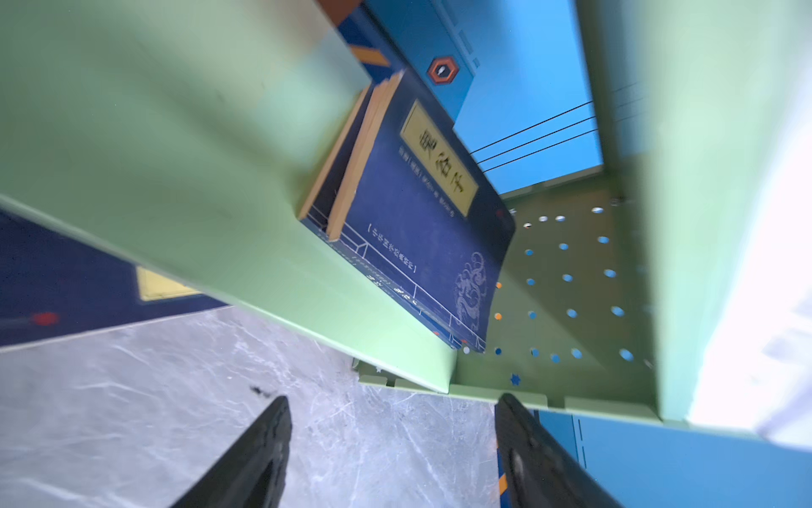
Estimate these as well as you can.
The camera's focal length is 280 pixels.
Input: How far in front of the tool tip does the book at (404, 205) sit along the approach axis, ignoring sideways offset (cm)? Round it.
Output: 12 centimetres ahead.
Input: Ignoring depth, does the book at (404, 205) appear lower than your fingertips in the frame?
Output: No.
